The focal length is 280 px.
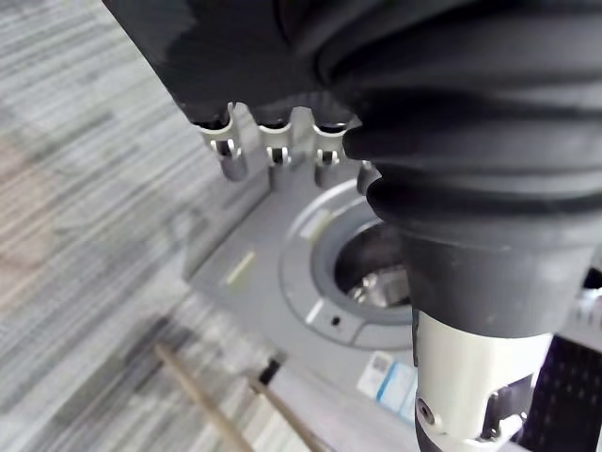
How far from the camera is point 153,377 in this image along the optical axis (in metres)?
0.72

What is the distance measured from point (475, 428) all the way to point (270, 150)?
0.515 ft

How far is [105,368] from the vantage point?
0.63 m

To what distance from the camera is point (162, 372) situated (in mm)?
734

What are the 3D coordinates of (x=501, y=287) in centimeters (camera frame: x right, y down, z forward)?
(3.7, 1.0, 5.5)

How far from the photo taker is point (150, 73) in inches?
21.96

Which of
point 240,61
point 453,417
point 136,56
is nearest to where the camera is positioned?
point 240,61

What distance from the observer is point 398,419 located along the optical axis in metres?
0.37

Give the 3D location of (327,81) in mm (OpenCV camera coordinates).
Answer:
(4, -33, 61)

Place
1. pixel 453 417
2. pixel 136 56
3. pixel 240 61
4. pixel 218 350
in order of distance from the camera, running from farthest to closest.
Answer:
pixel 218 350 > pixel 136 56 > pixel 453 417 > pixel 240 61

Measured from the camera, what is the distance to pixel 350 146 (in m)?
0.07

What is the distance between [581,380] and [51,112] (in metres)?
0.83

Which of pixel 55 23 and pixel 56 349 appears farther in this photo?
pixel 56 349

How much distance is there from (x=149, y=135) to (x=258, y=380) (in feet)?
2.69

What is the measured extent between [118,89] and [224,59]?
0.61 metres

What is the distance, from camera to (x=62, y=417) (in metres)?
0.59

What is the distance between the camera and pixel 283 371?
1.01 metres

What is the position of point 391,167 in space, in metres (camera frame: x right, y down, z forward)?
(0.018, -0.015, 0.062)

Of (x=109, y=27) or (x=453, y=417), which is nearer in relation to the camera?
(x=453, y=417)

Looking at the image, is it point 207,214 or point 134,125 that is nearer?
point 134,125

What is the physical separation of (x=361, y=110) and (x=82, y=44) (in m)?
0.64

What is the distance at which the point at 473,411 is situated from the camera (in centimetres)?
8.4

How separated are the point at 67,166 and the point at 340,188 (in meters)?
0.55
